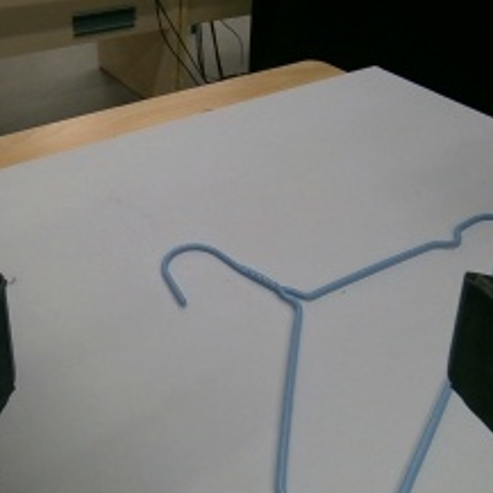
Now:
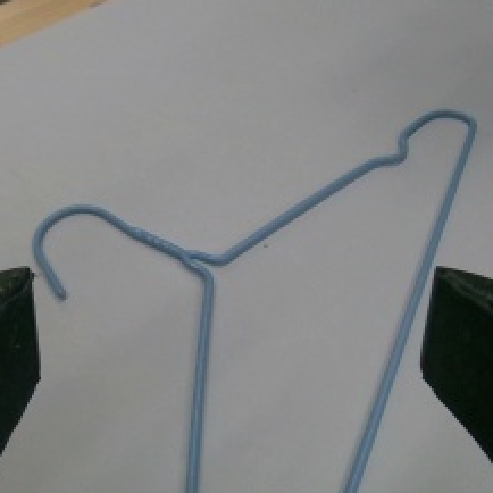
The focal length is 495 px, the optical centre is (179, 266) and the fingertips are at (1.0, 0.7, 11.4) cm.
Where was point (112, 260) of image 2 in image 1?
[222, 285]
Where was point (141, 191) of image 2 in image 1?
[246, 241]
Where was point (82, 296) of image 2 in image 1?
[197, 306]
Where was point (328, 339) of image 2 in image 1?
[393, 365]
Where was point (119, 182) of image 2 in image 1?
[228, 232]
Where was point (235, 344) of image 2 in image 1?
[318, 357]
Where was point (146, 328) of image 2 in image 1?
[247, 336]
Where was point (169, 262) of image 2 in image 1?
[267, 292]
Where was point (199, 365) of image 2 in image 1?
[289, 367]
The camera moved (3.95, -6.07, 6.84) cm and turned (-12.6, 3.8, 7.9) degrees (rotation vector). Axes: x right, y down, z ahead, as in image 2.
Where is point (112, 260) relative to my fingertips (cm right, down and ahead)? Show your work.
In image 1: (222, 285)
Lens distortion: small
Corrected for the turn = (222, 285) rotated by (12.6, -3.8, -7.9) degrees = (184, 172)
Parallax in y = 172 - 260 = -88 px
Pixels from centre = 172 - 266 = -94 px
Depth = (focal length × move down - pixels from centre × move ahead) / parallax = (495 × (-6.07) - (-94) × 6.84) / (-88) = (-3004.65 - (-642.96)) / (-88) = -2361.69 / (-88) = 26.8 cm
Right of the camera = (x - centre x) × depth / focal length = (112 - 179) × 26.8 / 495 = -3.6 cm
Down from the camera = (y - centre y) × depth / focal length = (260 - 266) × 26.8 / 495 = -0.3 cm
Offset = (right, down, depth) - fingertips = (-3.6, -0.3, 26.8) - (1.0, 0.7, 11.4) = (-4.6, -1.0, 15.4) cm
Between the fingers? no
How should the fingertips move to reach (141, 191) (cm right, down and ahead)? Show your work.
In image 1: (246, 241)
Lens distortion: small
Corrected for the turn = (246, 241) rotated by (12.6, -3.8, -7.9) degrees = (203, 123)
Parallax in y = 123 - 191 = -68 px
Pixels from centre = 123 - 266 = -143 px
Depth = (focal length × move down - pixels from centre × move ahead) / parallax = (495 × (-6.07) - (-143) × 6.84) / (-68) = (-3004.65 - (-978.12)) / (-68) = -2026.53 / (-68) = 29.8 cm
Right of the camera = (x - centre x) × depth / focal length = (141 - 179) × 29.8 / 495 = -2.3 cm
Down from the camera = (y - centre y) × depth / focal length = (191 - 266) × 29.8 / 495 = -4.5 cm
Offset = (right, down, depth) - fingertips = (-2.3, -4.5, 29.8) - (1.0, 0.7, 11.4) = (-3.3, -5.2, 18.4) cm
Between the fingers? no
